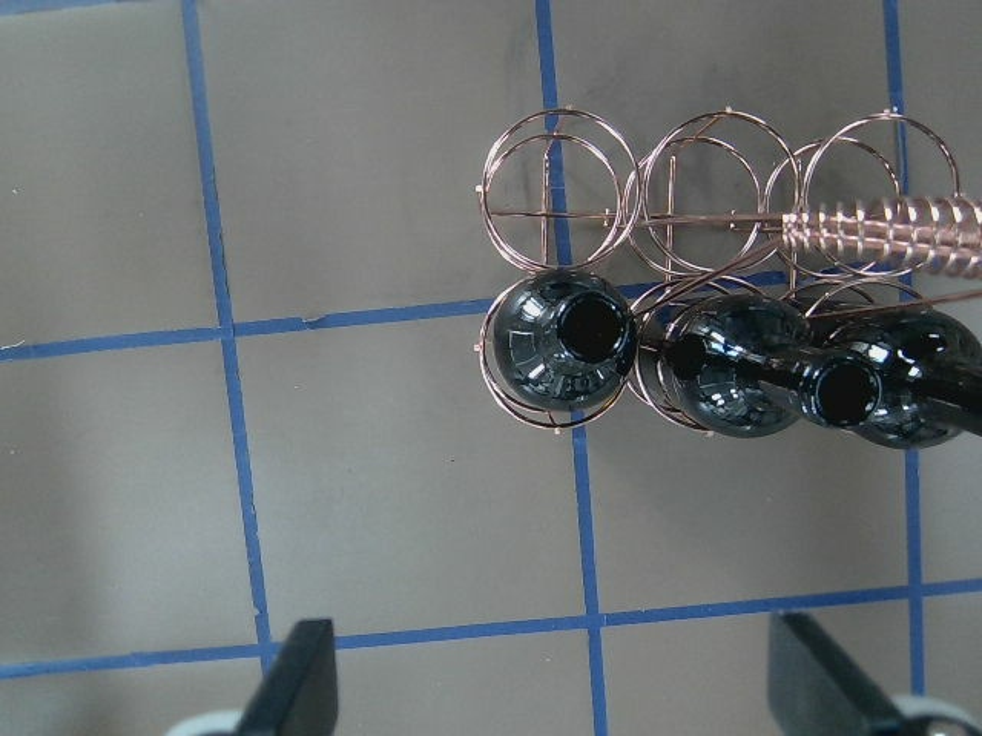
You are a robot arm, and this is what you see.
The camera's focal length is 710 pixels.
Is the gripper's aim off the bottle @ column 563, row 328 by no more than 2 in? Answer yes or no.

No.

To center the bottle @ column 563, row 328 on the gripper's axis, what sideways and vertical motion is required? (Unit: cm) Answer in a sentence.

The gripper should go 1.2 cm to the right and 6.4 cm up.

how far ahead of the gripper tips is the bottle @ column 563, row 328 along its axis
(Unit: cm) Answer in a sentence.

The fingertips would draw level with the bottle @ column 563, row 328 after a forward move of 9.6 cm.

